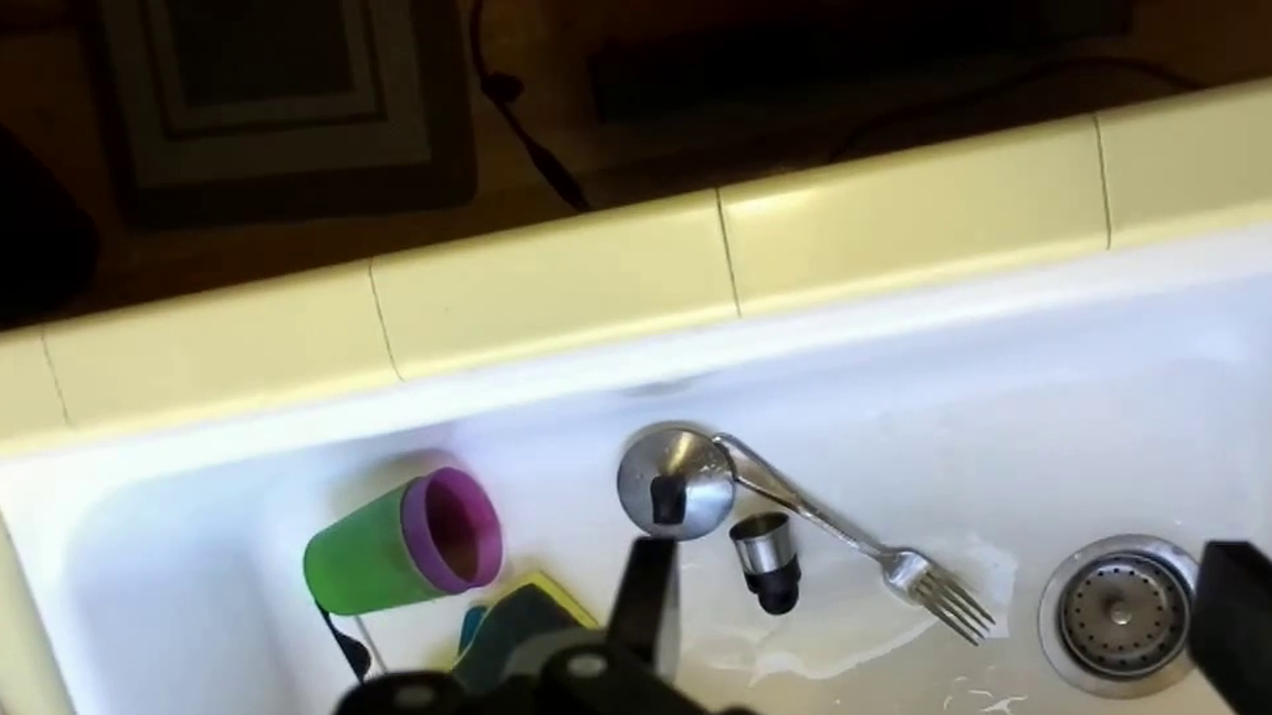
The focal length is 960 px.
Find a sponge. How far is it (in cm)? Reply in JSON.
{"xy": [523, 634], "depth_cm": 62.2}
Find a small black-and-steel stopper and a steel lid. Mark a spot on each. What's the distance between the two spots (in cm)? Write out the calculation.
Small black-and-steel stopper: at (765, 564), depth ≈ 59.2 cm
Steel lid: at (676, 480), depth ≈ 59.7 cm
Gap in the image plane ≈ 7.6 cm
Depth gap = 59.7 - 59.2 = 0.5 cm
Total distance = √(gap in the image plane² + depth gap²) = √(7.6² + 0.5²) = 7.6 cm
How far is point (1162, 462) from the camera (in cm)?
59.4
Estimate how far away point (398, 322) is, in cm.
41.1
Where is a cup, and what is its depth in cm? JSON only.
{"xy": [366, 561], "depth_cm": 56.5}
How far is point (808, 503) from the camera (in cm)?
61.3
